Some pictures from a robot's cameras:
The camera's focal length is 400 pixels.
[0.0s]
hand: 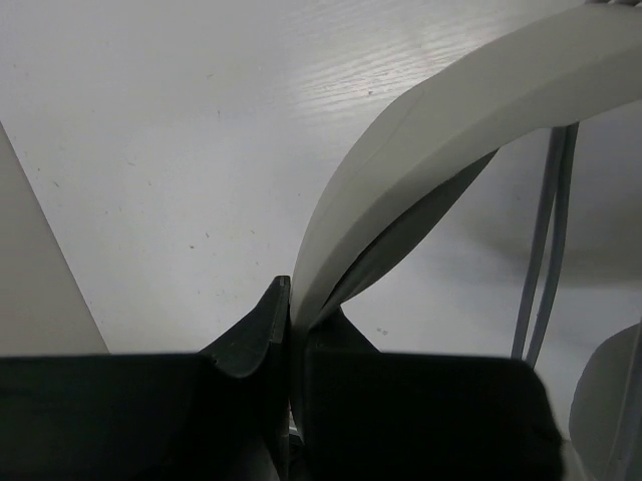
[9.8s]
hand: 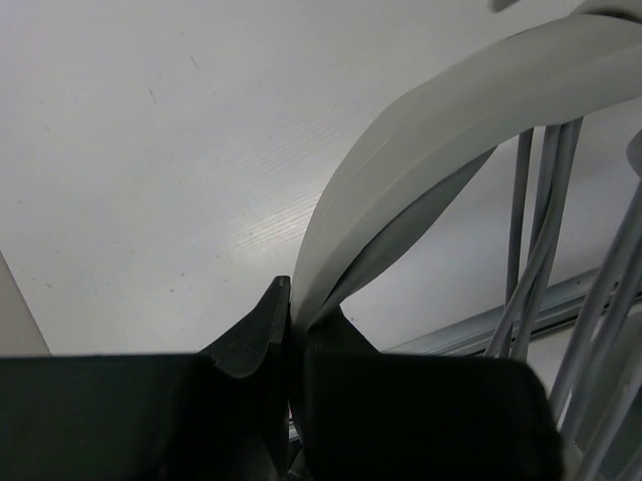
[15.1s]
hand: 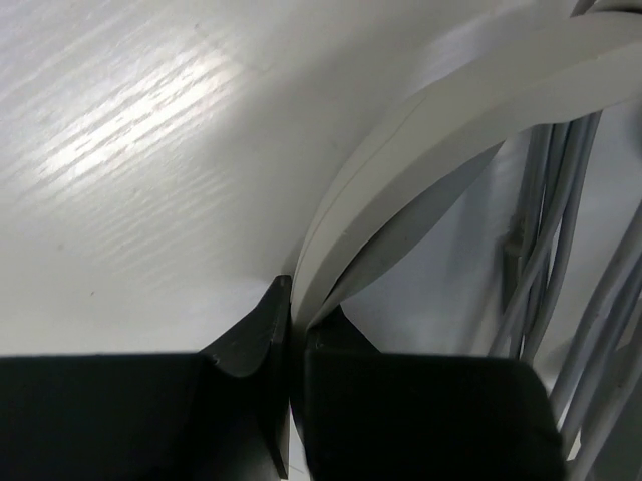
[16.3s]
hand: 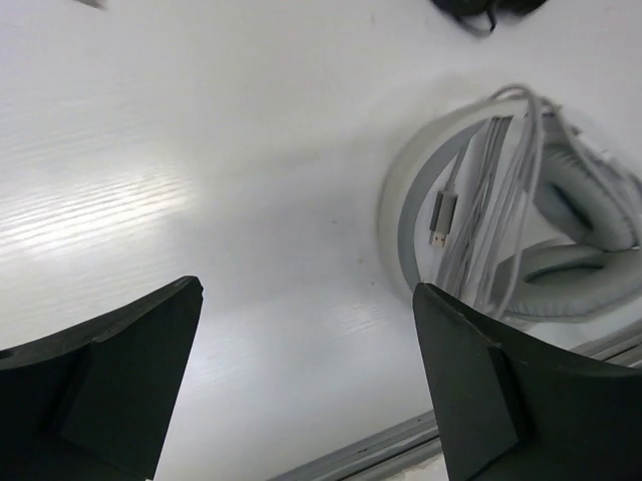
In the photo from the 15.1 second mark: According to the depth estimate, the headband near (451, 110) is 76mm from the camera.
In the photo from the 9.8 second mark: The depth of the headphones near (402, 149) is 81mm.
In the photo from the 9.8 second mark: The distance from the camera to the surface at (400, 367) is 34mm.
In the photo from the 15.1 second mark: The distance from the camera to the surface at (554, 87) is 67mm.
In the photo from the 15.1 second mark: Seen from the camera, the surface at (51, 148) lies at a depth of 120mm.
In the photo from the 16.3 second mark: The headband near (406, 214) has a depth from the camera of 288mm.
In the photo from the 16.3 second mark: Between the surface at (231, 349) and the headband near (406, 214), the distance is 170mm.
